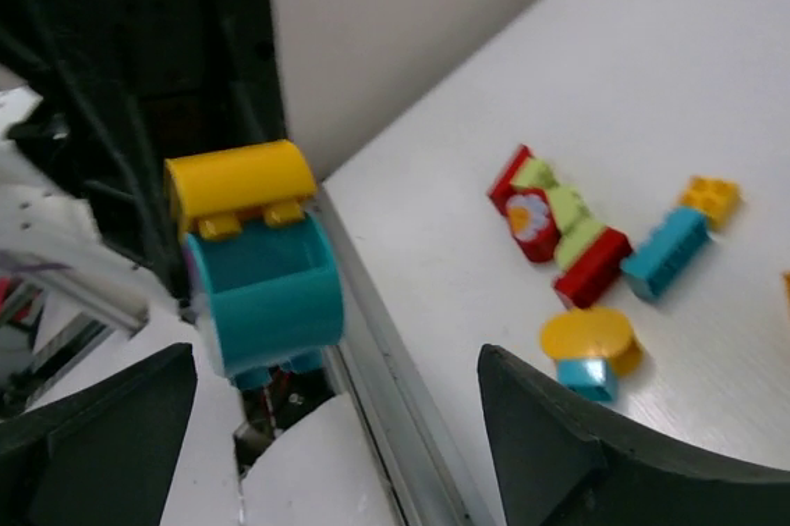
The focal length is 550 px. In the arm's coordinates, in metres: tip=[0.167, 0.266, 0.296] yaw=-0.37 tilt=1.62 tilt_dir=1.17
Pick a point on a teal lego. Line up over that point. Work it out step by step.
Teal lego: pixel (265, 283)
Going straight down, the gripper lands at: (334, 355)
Gap right in the picture: about 0.001 m
Gap up in the picture: about 0.003 m
Picture right, in the arm's axes = (cos(yaw), sin(yaw)) = (cos(-0.37), sin(-0.37)) = (0.932, -0.362)
Picture up, in the arm's axes = (-sin(yaw), cos(yaw)) = (0.362, 0.932)
Move = gap right * picture right + gap up * picture up = 0.001 * (0.932, -0.362) + 0.003 * (0.362, 0.932) = (0.002, 0.002) m
Target = tip + move = (0.167, 0.266) + (0.002, 0.002) = (0.169, 0.268) m
Length of the move = sqrt(0.002^2 + 0.002^2) = 0.003 m
Already lined up (within 0.02 m)? 0.003 < 0.02, so yes
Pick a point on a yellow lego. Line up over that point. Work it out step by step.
Yellow lego: pixel (714, 198)
Going straight down, the gripper lands at: (334, 355)
Gap right in the picture: about 0.149 m
Gap up in the picture: about 0.225 m
Picture right, in the arm's axes = (cos(yaw), sin(yaw)) = (cos(-0.37), sin(-0.37)) = (0.932, -0.362)
Picture up, in the arm's axes = (-sin(yaw), cos(yaw)) = (0.362, 0.932)
Move = gap right * picture right + gap up * picture up = 0.149 * (0.932, -0.362) + 0.225 * (0.362, 0.932) = (0.220, 0.156) m
Target = tip + move = (0.167, 0.266) + (0.220, 0.156) = (0.387, 0.422) m
Length of the move = sqrt(0.220^2 + 0.156^2) = 0.270 m
Already lined up (within 0.02 m)? 0.270 >= 0.02, so no
